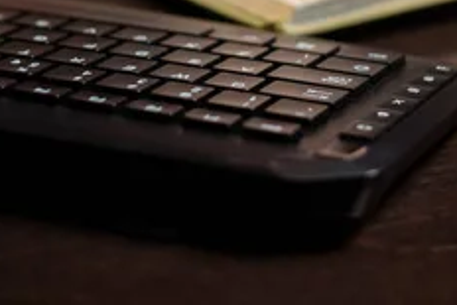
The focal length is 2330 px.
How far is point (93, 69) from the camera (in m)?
0.683
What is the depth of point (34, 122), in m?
0.653
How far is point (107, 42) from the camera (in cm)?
70.6
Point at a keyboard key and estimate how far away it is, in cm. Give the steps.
Pixel: (318, 77)
Edge pixels: (272, 71), (363, 83)
Apparent size = sqrt((363 - 272)^2 + (83 - 71)^2) = 92 px
Real size: about 2.7 cm
Distance = focal length * real size / apparent size = 2330 * 2.7 / 92 = 68.4 cm
